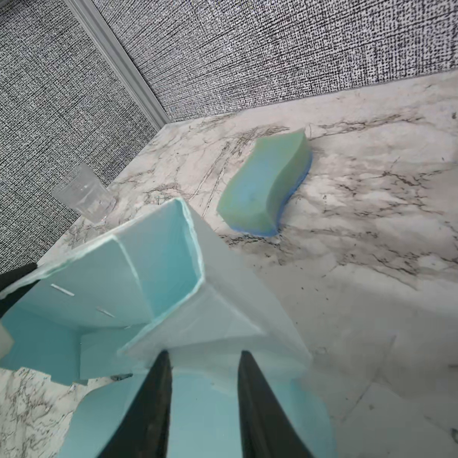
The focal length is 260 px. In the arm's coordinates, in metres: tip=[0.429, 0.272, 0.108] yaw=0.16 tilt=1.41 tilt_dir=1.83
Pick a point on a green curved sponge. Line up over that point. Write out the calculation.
Green curved sponge: at (270, 175)
Where the gripper would land: (289, 435)
Offset right in the image ≈ 0.045 m (as if seen from straight overhead; perspective puts the point's pixel left of the landing spot)
Offset up in the image ≈ 0.174 m
Image right, in the arm's axes = (cos(yaw), sin(yaw)) = (cos(0.16), sin(0.16)) = (0.987, 0.159)
Image up, in the arm's axes = (-sin(yaw), cos(yaw)) = (-0.159, 0.987)
Move = offset right × image right + offset up × image up = 0.045 × (0.987, 0.159) + 0.174 × (-0.159, 0.987) = (0.017, 0.179) m
Target = tip + move = (0.429, 0.272) + (0.017, 0.179) = (0.446, 0.451) m
Length of the move = √(0.017² + 0.179²) = 0.180 m
Lined up already (within 0.02 m)? 0.180 ≥ 0.02, so no
